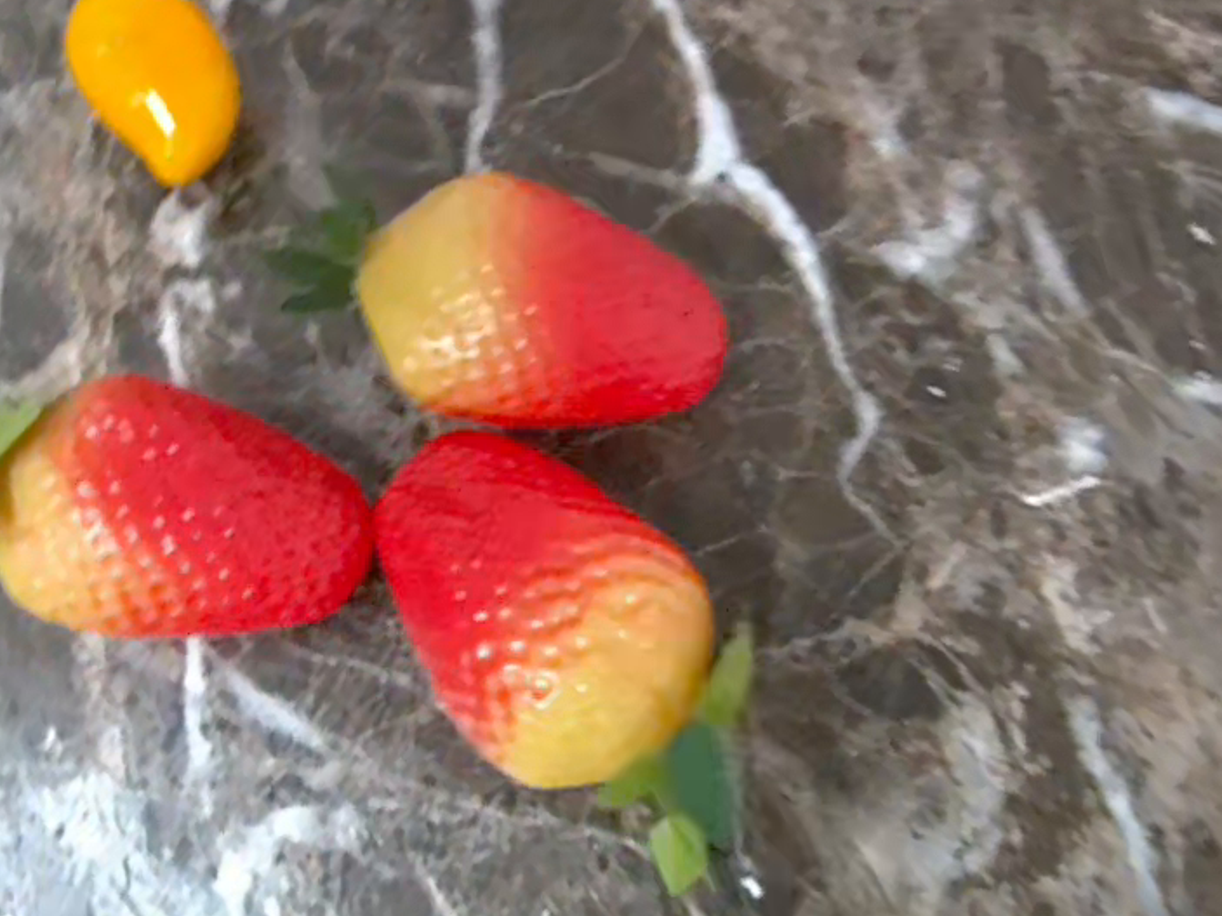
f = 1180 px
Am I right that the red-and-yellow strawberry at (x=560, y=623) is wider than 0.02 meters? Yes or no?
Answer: Yes.
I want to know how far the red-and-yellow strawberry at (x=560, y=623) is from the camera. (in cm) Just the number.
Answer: 16
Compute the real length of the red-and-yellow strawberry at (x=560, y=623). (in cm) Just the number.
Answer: 7
